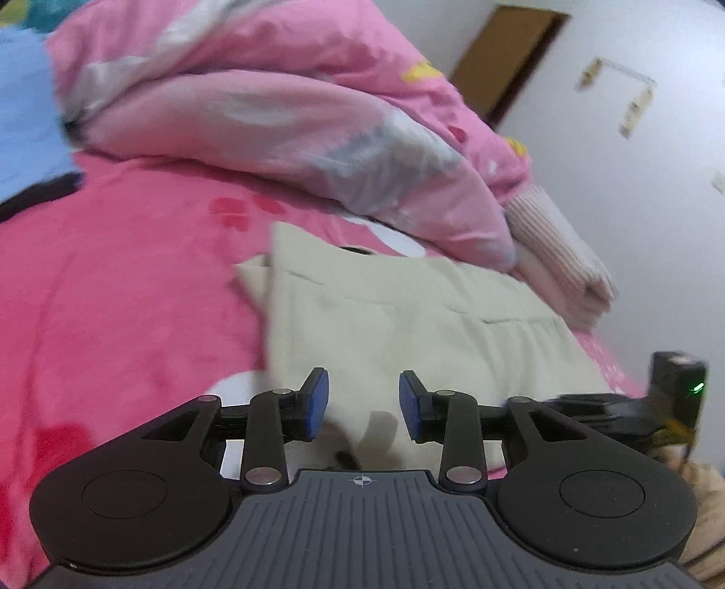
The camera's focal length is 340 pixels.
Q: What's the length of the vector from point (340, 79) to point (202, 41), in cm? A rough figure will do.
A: Point (340, 79) and point (202, 41) are 20 cm apart.
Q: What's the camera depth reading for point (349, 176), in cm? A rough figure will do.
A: From the lens, point (349, 176) is about 44 cm away.
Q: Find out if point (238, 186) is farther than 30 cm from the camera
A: yes
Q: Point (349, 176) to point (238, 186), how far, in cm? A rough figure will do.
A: The distance of point (349, 176) from point (238, 186) is about 15 cm.
